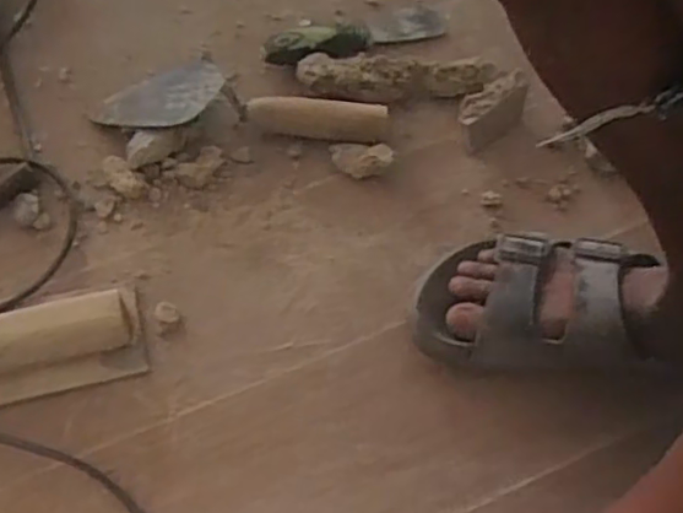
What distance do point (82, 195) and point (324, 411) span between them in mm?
281

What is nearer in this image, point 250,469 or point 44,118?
point 250,469

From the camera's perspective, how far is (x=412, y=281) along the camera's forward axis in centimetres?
61.9

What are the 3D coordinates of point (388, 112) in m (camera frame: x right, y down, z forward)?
(0.042, -0.130, 0.673)

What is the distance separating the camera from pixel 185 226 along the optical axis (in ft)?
2.074

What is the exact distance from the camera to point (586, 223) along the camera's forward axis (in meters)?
0.659

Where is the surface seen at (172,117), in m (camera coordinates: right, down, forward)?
(-0.148, -0.122, 0.639)

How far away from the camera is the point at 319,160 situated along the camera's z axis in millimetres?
664

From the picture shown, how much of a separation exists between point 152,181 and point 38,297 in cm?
13.9

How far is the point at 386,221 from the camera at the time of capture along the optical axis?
64.3cm

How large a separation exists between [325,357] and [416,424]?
85 millimetres

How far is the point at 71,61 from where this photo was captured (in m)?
0.709

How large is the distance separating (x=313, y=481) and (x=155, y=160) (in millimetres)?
301

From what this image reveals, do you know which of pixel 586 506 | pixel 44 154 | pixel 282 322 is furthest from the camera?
pixel 44 154

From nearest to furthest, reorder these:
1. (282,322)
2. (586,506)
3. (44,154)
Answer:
(586,506) < (282,322) < (44,154)

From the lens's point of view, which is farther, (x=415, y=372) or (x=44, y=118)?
(x=44, y=118)

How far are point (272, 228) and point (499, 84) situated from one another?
0.244 metres

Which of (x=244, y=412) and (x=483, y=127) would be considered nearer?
(x=244, y=412)

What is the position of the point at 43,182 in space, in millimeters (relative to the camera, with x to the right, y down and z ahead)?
(-261, -65, 633)

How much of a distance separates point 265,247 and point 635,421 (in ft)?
1.026

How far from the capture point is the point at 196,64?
67.6 cm

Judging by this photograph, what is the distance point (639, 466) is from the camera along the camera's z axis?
547 millimetres

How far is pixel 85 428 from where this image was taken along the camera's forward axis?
21.25 inches
